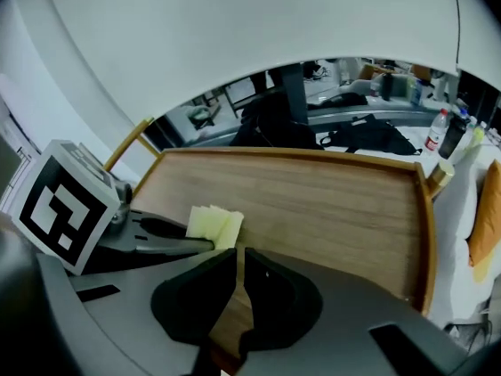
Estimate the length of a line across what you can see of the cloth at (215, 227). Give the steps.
Real size: about 6.6 cm
Edge pixels: (188, 220), (238, 233)
Size in pixels = sqrt((238 - 188)^2 + (233 - 220)^2) = 52 px
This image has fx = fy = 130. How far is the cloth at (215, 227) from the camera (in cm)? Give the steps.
Distance from the camera = focal length * real size / size in pixels = 130 * 6.6 / 52 = 16.5 cm
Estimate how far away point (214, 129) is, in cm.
105.9
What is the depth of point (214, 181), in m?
0.25
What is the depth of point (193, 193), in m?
0.26
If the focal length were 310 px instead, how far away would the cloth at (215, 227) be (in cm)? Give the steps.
Distance from the camera = focal length * real size / size in pixels = 310 * 6.6 / 52 = 39.3 cm
